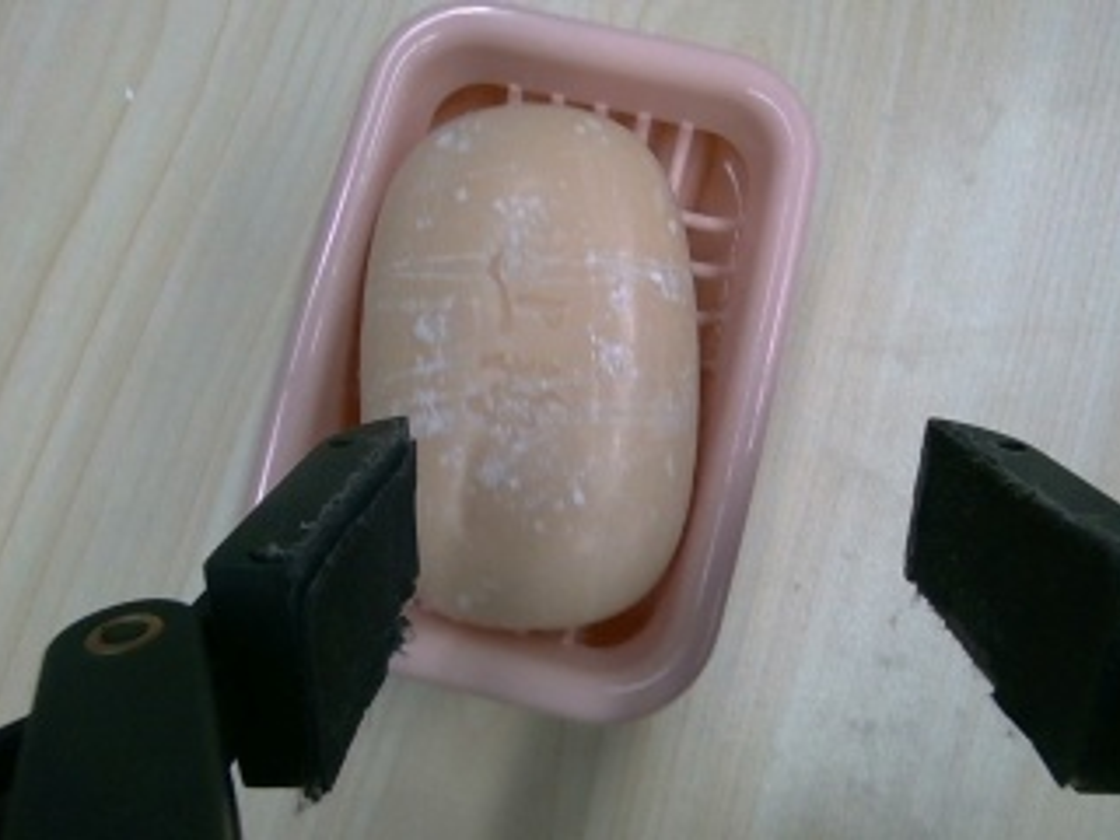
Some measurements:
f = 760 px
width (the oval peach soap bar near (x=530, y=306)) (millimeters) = 55
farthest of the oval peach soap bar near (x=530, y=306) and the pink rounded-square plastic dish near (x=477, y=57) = pink rounded-square plastic dish
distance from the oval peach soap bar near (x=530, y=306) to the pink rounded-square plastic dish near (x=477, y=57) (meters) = 0.057
